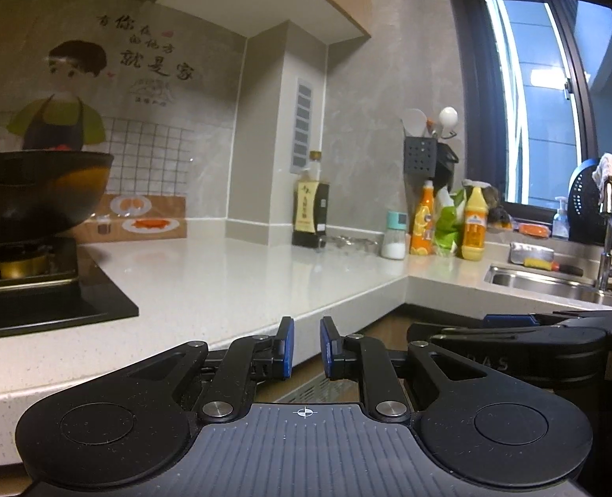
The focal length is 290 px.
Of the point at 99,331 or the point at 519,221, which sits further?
the point at 519,221

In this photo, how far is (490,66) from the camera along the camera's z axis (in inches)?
34.58

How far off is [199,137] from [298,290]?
0.609m

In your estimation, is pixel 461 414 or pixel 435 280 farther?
pixel 435 280

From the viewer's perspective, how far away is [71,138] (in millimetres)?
481

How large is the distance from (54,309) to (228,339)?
0.173 meters

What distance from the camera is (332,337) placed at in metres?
0.116

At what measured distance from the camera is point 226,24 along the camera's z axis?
2.288ft

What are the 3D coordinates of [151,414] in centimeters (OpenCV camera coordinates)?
(-3.5, 3.8, 5.2)

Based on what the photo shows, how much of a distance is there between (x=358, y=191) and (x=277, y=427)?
0.802m

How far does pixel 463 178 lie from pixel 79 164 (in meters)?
1.054

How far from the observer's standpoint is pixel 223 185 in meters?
0.859

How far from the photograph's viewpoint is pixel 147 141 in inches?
25.34

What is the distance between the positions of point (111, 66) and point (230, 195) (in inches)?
21.05

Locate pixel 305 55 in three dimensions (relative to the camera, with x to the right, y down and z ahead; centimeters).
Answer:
(-0.1, -59.2, 75.9)

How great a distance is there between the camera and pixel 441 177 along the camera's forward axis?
0.834m

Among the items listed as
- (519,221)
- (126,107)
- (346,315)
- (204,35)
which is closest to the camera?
(346,315)

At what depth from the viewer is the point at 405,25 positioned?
70.0cm

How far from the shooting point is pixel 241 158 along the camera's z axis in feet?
2.732

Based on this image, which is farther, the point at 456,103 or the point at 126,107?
the point at 456,103

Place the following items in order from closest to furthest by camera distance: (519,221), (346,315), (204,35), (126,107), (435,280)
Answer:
(346,315)
(435,280)
(126,107)
(204,35)
(519,221)

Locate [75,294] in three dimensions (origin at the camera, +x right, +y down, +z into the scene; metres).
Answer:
(-0.248, 0.048, 0.242)

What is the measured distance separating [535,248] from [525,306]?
52.5cm
